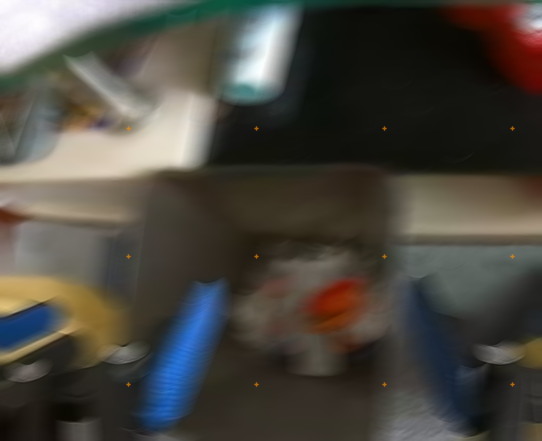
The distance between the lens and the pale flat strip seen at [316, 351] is 374 millimeters.
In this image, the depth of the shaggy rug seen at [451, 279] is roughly 376 millimeters.
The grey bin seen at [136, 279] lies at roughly 246 millimeters from the camera.
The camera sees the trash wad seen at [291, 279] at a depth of 395 millimeters.
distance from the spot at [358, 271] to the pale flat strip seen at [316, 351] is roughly 102 millimeters
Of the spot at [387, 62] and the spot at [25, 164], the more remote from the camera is the spot at [25, 164].
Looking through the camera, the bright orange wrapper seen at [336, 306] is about 372 millimeters away.
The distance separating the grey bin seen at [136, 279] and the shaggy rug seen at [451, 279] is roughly 339 millimeters.
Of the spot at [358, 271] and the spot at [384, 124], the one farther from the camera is the spot at [358, 271].
